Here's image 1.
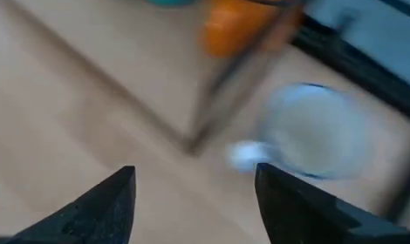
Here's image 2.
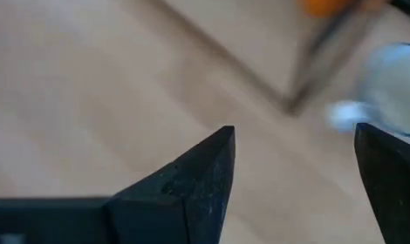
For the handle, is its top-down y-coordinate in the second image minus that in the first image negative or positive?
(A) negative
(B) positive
(A) negative
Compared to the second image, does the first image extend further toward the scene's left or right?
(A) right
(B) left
(A) right
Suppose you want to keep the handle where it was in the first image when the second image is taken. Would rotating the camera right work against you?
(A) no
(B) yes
(A) no
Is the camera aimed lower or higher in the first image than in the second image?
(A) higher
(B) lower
(A) higher
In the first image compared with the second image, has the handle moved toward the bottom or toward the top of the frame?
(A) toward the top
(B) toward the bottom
(B) toward the bottom
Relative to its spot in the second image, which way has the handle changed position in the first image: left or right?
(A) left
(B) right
(A) left
